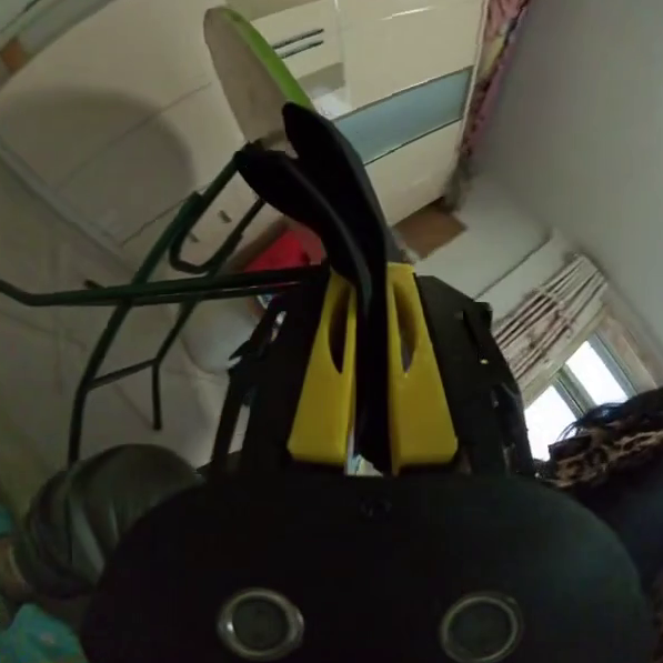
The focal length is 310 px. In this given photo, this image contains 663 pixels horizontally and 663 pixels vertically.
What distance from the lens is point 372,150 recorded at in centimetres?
160.6

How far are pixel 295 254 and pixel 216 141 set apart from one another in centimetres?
75.8

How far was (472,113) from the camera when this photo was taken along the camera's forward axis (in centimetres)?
177.2

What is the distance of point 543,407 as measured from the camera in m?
2.40

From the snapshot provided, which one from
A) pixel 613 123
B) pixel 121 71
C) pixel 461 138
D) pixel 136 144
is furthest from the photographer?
pixel 461 138

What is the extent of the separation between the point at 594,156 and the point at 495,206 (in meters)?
1.24

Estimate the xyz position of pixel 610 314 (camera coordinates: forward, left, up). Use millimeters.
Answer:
(2205, -2587, 23)

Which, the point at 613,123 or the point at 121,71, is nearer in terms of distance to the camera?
the point at 121,71

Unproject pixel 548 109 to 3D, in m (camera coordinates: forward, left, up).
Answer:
(1.535, -1.597, 1.564)

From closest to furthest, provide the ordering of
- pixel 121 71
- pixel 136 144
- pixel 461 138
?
pixel 121 71 < pixel 136 144 < pixel 461 138

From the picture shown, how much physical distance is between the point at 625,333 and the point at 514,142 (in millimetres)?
2094

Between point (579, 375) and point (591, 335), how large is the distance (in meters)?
0.41

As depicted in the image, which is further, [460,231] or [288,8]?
[460,231]

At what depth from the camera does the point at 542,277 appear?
238.9 centimetres

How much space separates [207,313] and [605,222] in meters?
2.94

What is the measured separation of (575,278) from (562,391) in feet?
3.40

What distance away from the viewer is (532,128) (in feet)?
5.89

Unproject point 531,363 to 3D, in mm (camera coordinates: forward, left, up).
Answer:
(2142, -1537, -311)

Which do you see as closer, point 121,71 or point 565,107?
point 121,71

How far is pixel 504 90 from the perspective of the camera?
172.3cm

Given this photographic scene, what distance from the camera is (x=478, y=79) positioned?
146.5cm

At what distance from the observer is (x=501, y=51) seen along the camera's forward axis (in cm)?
130.0

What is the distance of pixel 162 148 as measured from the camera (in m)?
0.93
